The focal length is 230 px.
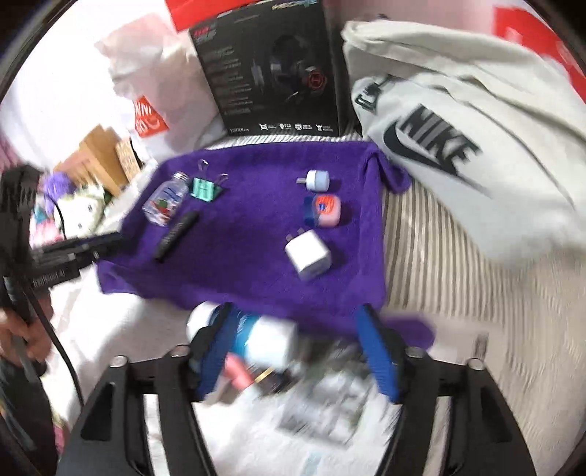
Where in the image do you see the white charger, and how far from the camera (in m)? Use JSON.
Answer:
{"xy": [308, 253], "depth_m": 0.181}

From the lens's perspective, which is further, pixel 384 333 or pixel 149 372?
pixel 384 333

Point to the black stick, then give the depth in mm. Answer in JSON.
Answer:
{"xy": [177, 234], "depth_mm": 243}

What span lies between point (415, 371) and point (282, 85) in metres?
0.348

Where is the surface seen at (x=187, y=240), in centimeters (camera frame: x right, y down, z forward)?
(-13.3, -1.1, 24.8)

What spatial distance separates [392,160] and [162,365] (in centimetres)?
28.7

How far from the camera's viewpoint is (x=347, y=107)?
0.943 feet

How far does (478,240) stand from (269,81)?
13.22 inches

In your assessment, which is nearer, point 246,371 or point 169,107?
point 246,371

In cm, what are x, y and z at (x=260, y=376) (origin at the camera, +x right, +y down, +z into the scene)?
(-2.9, 9.9, 15.4)

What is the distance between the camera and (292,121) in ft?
1.037

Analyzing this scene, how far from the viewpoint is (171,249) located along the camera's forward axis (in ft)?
0.790

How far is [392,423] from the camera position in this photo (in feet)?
0.398

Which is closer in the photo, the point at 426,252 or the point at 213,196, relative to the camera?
the point at 426,252

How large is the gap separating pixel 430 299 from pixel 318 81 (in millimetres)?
295

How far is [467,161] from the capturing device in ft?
0.475

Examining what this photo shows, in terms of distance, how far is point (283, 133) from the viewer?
1.119ft

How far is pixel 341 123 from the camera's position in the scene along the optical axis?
0.300m

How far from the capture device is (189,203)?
0.929 ft
